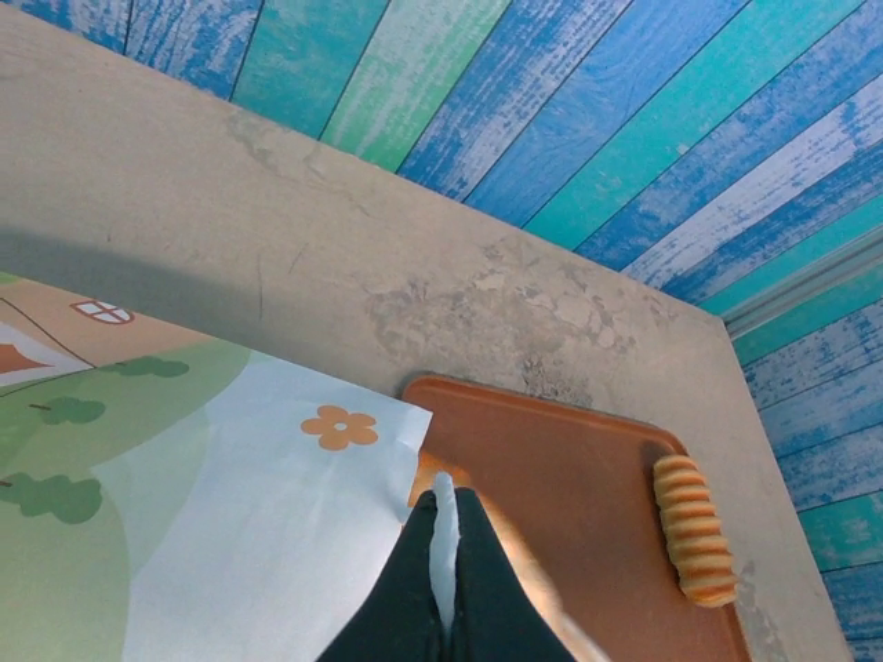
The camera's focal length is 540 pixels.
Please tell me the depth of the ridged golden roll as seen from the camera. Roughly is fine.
Roughly 512 millimetres

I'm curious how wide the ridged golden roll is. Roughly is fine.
Roughly 55 millimetres

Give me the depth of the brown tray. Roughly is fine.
Roughly 517 millimetres

